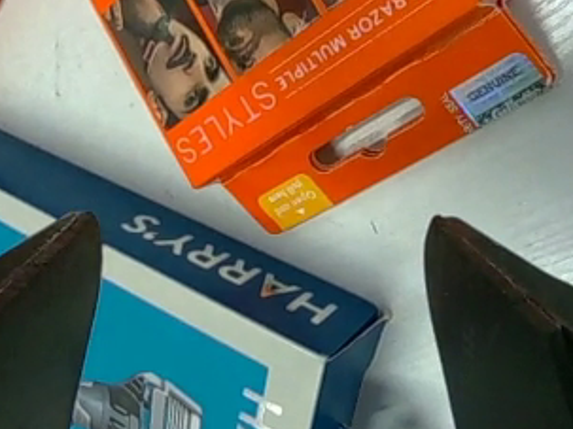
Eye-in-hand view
How far does the spot at (82, 133) lie from the point of view of this shot? 26.6 centimeters
how far past the spot at (70, 375) is the spot at (190, 127), depth-wise 7.4 centimeters
how far away is the spot at (424, 420) from the camera in this shot 22.6 centimeters
I need the depth offset of the spot at (452, 65) relative to the spot at (445, 361), please. 4.0 centimeters
what depth is the spot at (343, 150) at 20.3 centimeters
Please estimate how far the spot at (343, 150) lies from the spot at (82, 133). 11.0 centimeters
